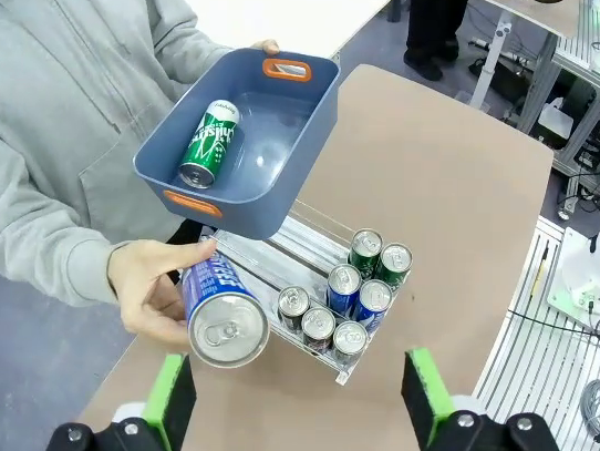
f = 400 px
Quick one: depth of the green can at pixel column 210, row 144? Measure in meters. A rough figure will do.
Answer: 0.56 meters
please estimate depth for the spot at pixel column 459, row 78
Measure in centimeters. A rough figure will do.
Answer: 238 centimeters
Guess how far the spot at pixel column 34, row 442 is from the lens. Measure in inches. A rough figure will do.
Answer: 52 inches
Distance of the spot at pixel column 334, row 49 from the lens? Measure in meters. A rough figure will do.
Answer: 1.11 meters
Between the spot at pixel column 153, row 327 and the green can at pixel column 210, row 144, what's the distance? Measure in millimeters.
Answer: 286 millimeters
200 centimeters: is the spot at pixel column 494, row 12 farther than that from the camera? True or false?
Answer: true
